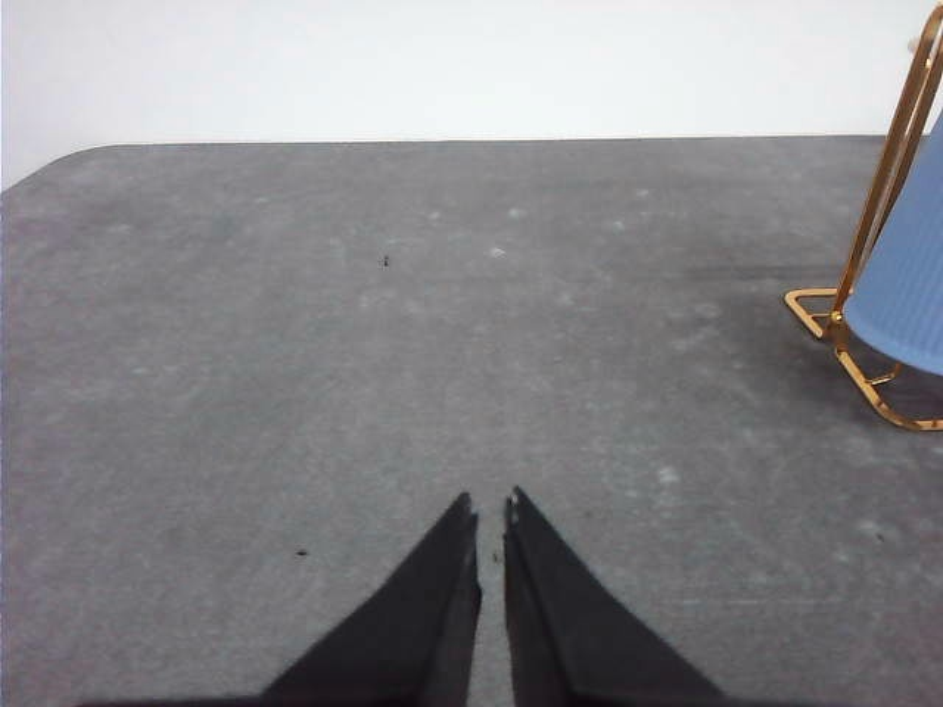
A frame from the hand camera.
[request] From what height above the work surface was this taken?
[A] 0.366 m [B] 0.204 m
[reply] [B] 0.204 m
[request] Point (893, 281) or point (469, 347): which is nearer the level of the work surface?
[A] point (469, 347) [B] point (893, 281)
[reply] [A] point (469, 347)
